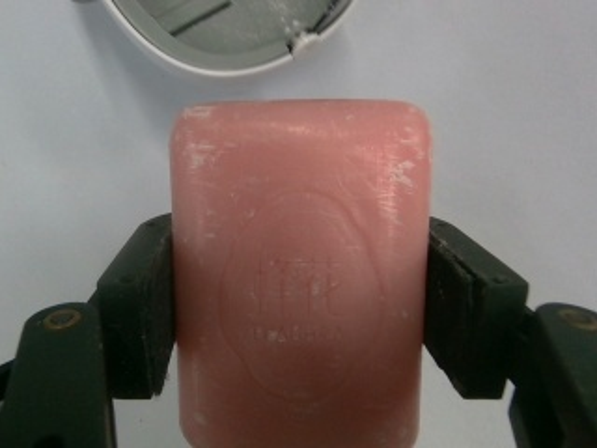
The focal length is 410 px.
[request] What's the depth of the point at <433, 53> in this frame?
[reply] 17.3 cm
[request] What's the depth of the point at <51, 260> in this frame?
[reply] 17.0 cm
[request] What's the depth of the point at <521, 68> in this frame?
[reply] 17.4 cm
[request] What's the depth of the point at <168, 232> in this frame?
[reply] 7.8 cm
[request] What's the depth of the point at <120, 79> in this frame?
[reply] 17.0 cm
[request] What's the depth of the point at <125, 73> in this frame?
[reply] 17.0 cm
